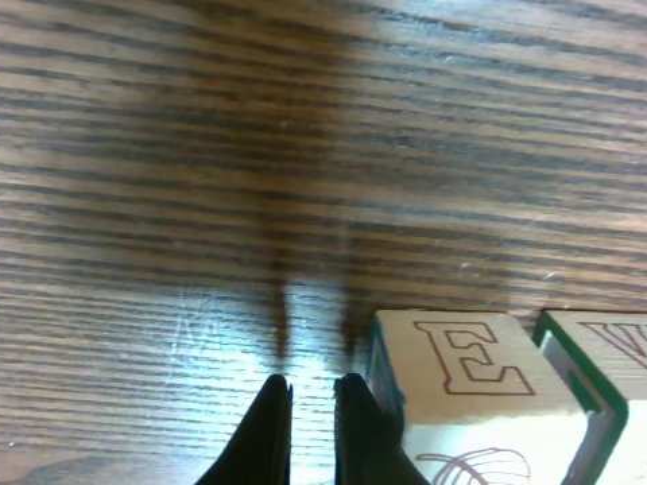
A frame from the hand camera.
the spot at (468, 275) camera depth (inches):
3.7
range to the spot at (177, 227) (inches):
3.3
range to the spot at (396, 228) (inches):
3.4
